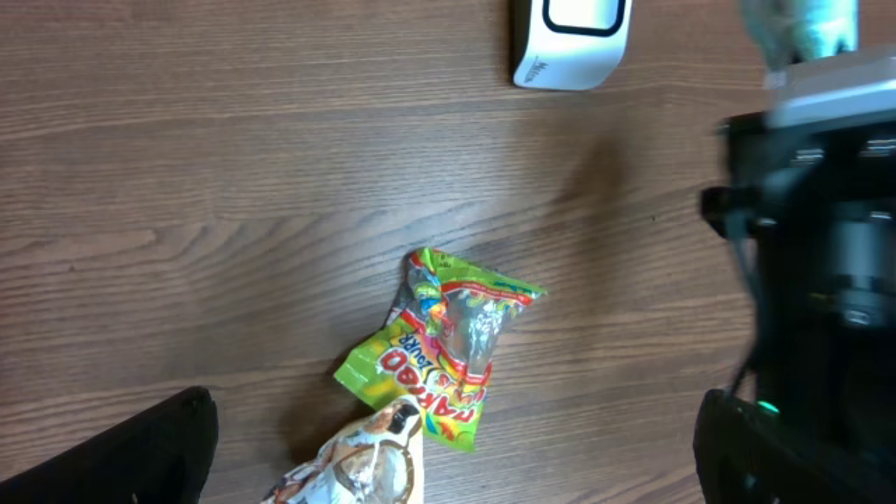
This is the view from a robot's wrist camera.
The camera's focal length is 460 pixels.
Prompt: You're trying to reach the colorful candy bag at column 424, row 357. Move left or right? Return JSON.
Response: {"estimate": "left"}

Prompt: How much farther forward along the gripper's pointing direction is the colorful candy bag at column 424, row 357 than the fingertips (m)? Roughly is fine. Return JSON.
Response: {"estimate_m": 0.22}

